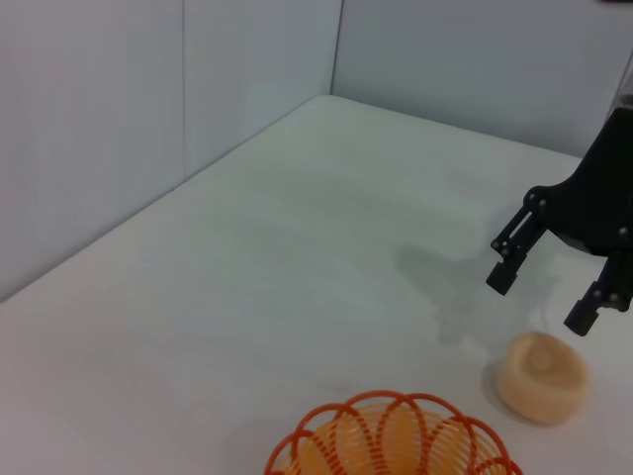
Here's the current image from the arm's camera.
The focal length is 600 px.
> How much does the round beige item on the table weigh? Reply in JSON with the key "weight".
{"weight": "can't tell from the photo"}
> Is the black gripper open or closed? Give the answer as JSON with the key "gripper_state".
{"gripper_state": "open"}
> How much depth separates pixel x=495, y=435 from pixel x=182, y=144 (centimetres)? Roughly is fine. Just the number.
27
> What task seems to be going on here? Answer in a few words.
Possibly picking up the round beige item
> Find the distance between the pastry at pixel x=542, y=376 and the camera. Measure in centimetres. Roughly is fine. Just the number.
42
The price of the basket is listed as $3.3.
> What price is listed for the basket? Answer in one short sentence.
The basket is listed at $3.3.
